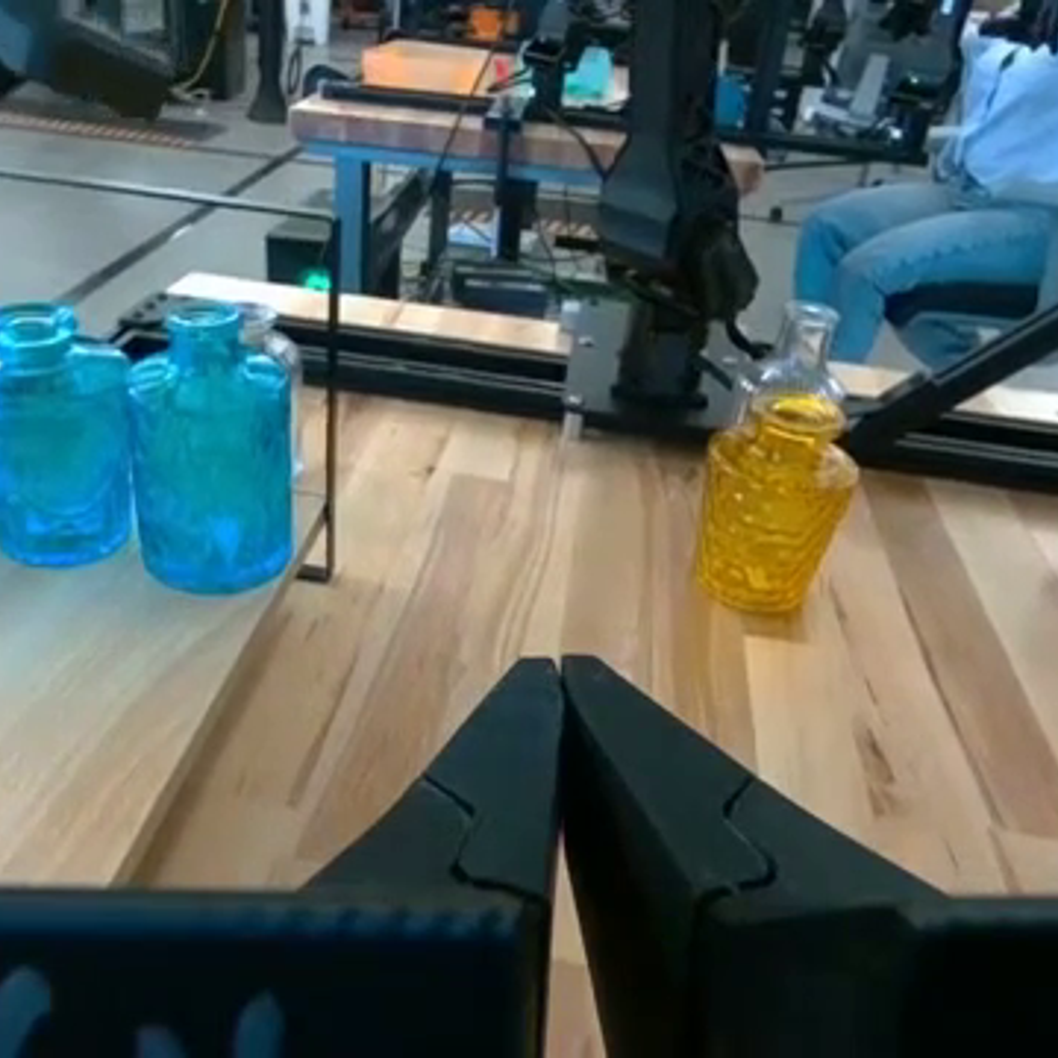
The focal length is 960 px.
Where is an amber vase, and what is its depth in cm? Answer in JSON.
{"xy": [783, 474], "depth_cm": 45.4}
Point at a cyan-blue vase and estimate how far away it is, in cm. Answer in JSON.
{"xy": [45, 392], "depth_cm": 36.4}
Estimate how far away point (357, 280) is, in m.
1.752
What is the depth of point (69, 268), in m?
3.148
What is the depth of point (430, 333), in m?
0.716
